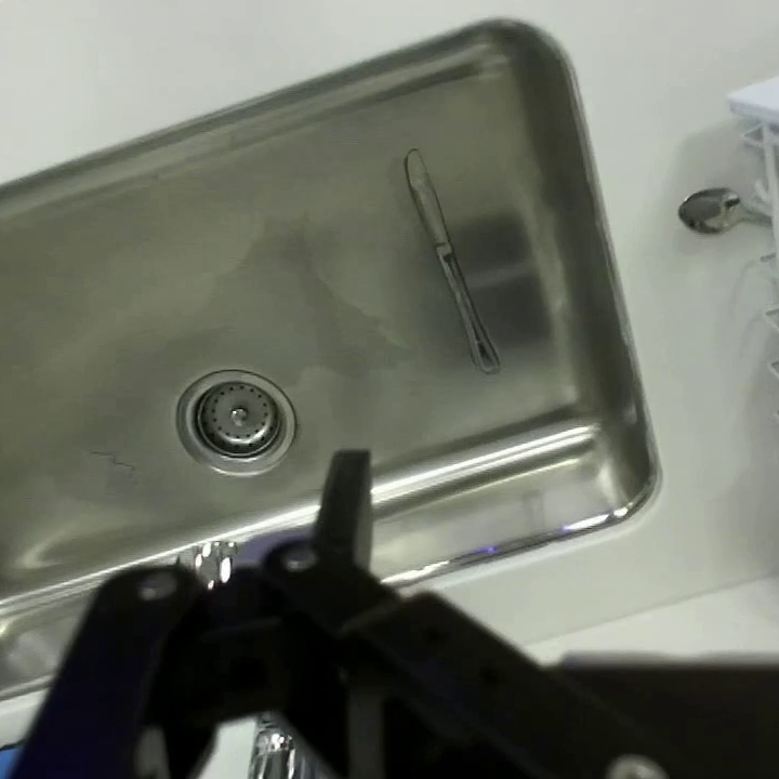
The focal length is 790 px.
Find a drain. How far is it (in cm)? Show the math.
Location: (233, 407)
Edge pixels: (177, 423), (293, 423)
Size in pixels = 293 - 177 = 116 px
Physical size ≈ 11.3 cm
Depth = focal length * physical size / size in pixels = 790 * 11.3 / 116 = 77.0 cm
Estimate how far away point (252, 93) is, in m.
0.51
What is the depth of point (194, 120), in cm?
51.8
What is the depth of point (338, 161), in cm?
67.2
